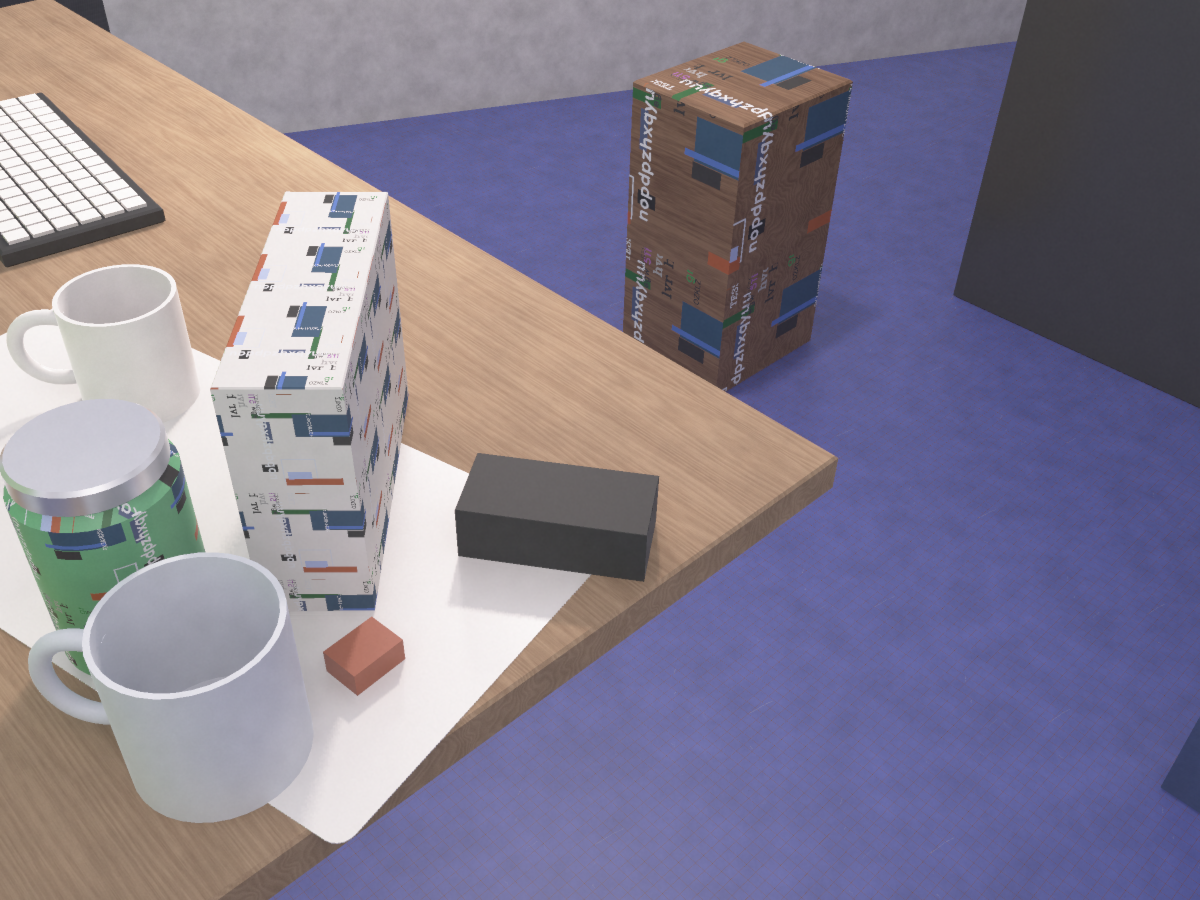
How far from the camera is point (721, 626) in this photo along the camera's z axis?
6.006ft

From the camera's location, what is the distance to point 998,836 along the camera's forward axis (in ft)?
5.088

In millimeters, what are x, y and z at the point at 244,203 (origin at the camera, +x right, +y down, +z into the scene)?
(-308, -213, 1003)

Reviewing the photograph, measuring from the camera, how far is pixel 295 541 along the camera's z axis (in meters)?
0.603

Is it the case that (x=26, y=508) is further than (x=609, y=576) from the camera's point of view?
No

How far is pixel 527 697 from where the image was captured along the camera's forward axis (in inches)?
24.26

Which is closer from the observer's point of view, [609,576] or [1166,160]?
[609,576]

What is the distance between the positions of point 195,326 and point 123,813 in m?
0.416

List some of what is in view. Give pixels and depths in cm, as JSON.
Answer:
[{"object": "jar", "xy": [95, 502], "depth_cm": 52.1}]

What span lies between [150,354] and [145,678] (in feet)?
0.817

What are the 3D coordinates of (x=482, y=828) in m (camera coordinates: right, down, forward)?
(-0.157, 0.504, 1.543)

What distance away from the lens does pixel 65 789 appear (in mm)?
547

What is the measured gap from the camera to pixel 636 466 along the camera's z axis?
0.740 metres

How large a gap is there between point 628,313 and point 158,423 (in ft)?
6.107

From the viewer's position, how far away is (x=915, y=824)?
1.562m

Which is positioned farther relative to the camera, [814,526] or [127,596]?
[814,526]

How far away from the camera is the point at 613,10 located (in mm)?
3331

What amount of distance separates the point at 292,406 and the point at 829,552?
1529 mm
